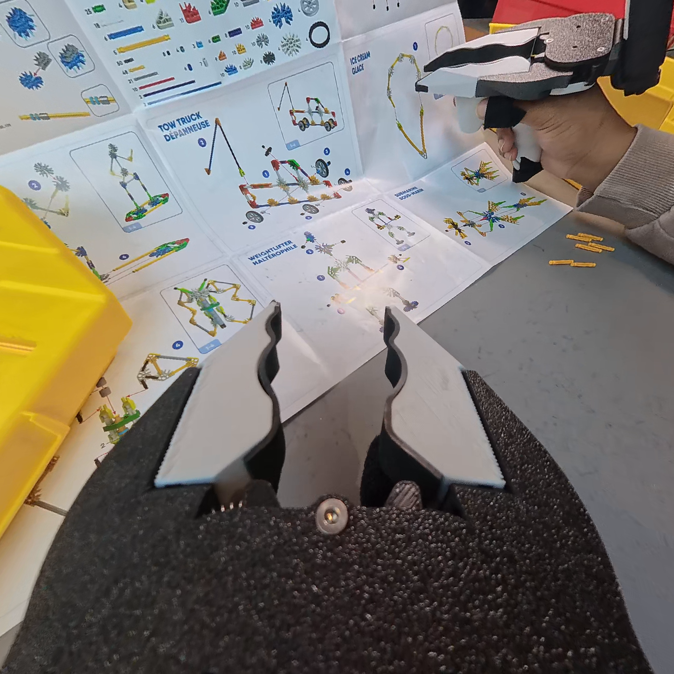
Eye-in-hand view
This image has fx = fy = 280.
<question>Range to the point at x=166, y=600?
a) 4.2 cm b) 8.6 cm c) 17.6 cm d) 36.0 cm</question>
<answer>a)</answer>
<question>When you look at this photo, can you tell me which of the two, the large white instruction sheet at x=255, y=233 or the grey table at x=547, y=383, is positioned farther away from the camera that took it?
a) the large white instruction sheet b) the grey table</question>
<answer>a)</answer>
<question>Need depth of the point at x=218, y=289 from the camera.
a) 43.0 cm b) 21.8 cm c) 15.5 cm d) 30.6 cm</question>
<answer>b)</answer>
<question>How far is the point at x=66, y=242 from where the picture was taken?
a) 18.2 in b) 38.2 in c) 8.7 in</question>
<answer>c)</answer>
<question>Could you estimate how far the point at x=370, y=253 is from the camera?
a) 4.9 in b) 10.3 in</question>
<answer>b)</answer>
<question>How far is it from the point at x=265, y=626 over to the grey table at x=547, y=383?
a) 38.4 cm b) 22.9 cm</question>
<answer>b)</answer>
